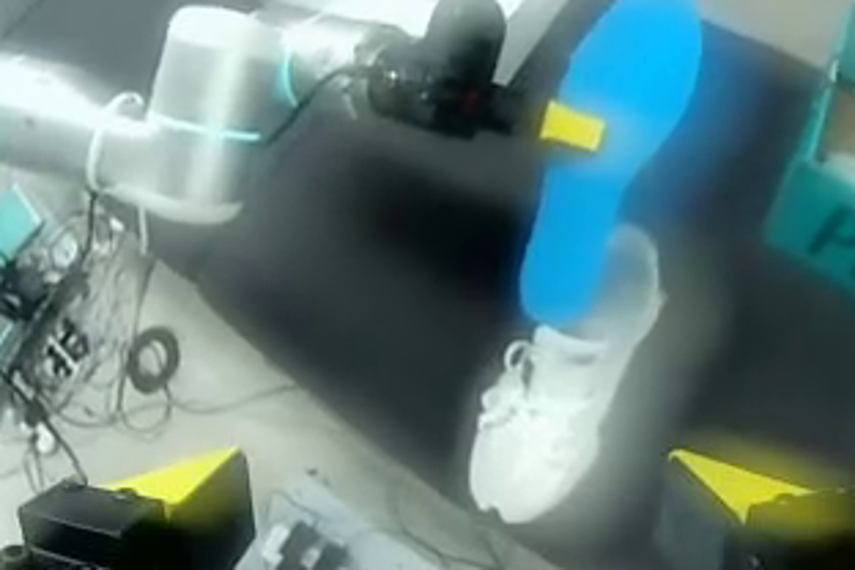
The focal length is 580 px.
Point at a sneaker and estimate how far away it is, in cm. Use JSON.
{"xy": [552, 393], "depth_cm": 45.6}
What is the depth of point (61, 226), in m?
1.710
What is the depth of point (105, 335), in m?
1.576
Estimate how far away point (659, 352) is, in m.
0.557
